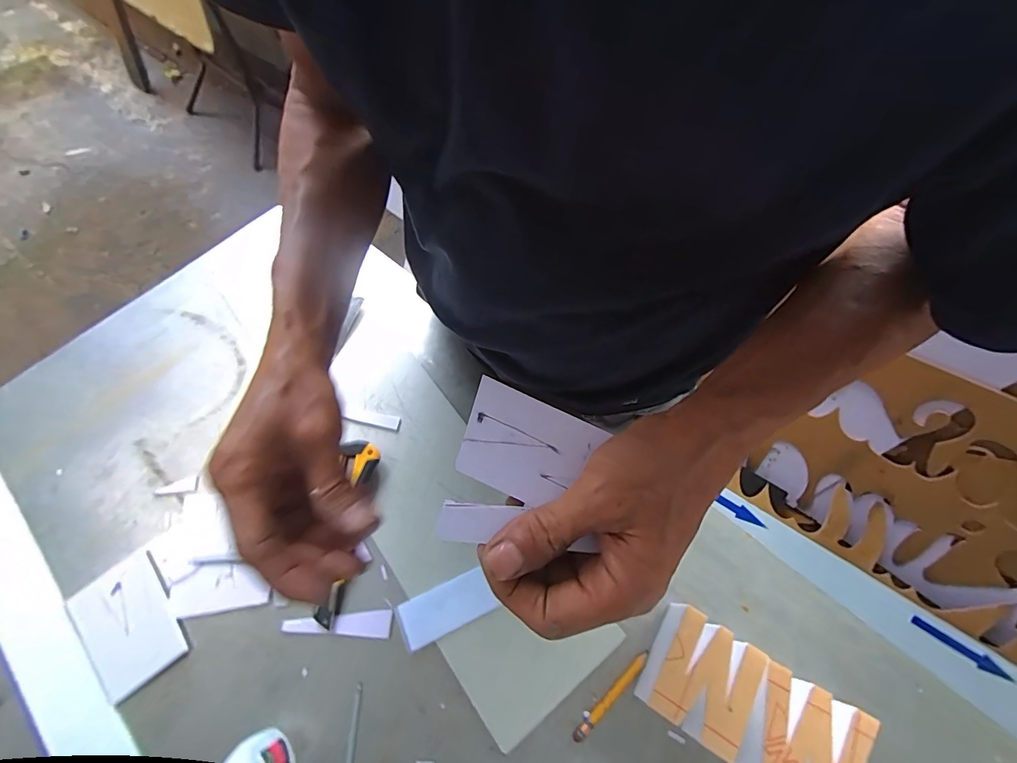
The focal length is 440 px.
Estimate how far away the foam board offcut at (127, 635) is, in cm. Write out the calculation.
Opposite edges: (105, 572), (154, 677)
Physical size across the line of sight ≈ 10.3 cm
Size in the image = √((154 - 105)² + (677 - 572)²) = 116 px
Distance from the camera = focal length · physical size / size in the image = 440 · 10.3 / 116 = 39.1 cm
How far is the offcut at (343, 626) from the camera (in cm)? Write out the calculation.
Opposite edges: (281, 624), (391, 624)
Physical size across the line of sight ≈ 9.9 cm
Size in the image = 391 - 281 = 110 px
Distance from the camera = focal length · physical size / size in the image = 440 · 9.9 / 110 = 39.6 cm
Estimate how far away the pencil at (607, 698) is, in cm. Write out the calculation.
Opposite edges: (647, 652), (573, 739)
Physical size across the line of sight ≈ 9.6 cm
Size in the image = √((647 - 573)² + (739 - 652)²) = 114 px
Distance from the camera = focal length · physical size / size in the image = 440 · 9.6 / 114 = 37.1 cm
